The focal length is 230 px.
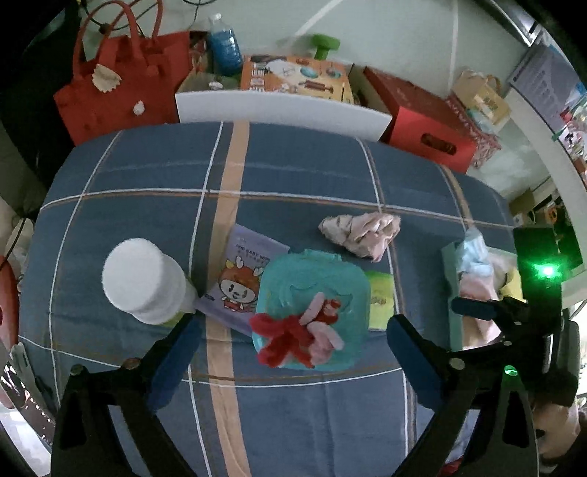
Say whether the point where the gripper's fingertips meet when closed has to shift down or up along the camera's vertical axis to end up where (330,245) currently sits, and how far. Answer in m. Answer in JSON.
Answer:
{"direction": "up", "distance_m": 0.043}

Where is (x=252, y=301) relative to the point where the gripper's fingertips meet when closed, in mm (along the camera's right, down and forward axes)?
(-35, 8, 66)

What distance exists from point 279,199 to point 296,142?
0.116 m

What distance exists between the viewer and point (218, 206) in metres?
0.252

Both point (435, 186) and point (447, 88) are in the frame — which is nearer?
point (435, 186)

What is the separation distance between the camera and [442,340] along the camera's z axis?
0.241 metres

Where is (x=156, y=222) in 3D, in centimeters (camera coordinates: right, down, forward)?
(-15.8, -3.4, 22.8)

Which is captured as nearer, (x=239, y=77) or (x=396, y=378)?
(x=396, y=378)

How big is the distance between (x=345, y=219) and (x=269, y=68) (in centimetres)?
38.4

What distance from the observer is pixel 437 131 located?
42.2 centimetres

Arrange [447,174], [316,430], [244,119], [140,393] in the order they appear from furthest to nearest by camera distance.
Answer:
[447,174], [244,119], [316,430], [140,393]

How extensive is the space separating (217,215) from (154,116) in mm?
279

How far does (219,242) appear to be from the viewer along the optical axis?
0.237 metres

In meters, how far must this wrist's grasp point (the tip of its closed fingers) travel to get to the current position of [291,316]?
0.003

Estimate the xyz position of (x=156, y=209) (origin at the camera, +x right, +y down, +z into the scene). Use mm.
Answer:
(-164, -52, 234)

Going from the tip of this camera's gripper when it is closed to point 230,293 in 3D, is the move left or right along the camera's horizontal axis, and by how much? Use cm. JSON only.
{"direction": "left", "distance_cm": 5.4}

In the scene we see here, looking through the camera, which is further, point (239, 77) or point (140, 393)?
point (239, 77)

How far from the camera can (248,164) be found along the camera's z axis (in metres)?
0.283

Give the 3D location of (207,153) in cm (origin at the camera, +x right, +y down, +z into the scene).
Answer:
(-11.8, -13.7, 27.9)

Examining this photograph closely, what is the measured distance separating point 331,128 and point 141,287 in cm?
39.8

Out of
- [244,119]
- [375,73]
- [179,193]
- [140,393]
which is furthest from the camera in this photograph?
[375,73]

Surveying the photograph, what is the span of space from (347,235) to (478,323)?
23.4cm

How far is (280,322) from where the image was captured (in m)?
0.125

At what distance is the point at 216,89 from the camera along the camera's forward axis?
12.65 inches

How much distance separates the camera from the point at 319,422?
0.607 ft

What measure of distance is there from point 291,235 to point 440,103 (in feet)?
2.310

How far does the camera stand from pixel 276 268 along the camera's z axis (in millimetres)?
156
